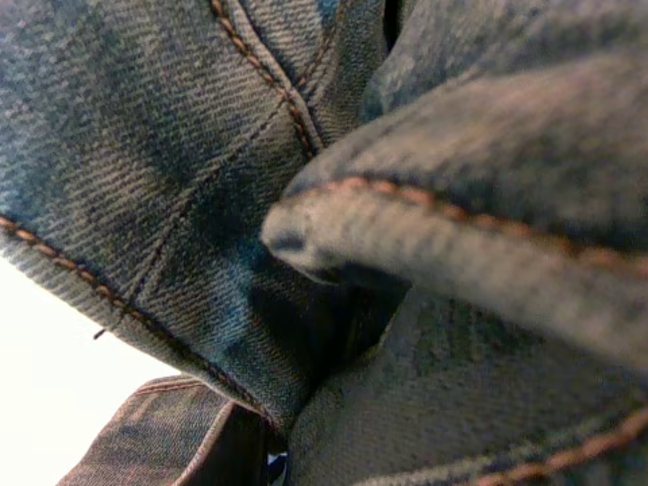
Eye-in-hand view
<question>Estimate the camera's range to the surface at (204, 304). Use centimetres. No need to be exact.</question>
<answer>8 cm</answer>
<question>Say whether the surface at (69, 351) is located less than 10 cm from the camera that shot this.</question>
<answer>no</answer>
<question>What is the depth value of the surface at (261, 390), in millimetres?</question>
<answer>86 mm</answer>
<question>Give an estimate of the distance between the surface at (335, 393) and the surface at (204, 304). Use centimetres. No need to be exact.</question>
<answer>3 cm</answer>
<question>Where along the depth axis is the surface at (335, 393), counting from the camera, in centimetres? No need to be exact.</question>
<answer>8 cm</answer>
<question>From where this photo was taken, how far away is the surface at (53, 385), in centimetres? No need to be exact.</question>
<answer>31 cm</answer>
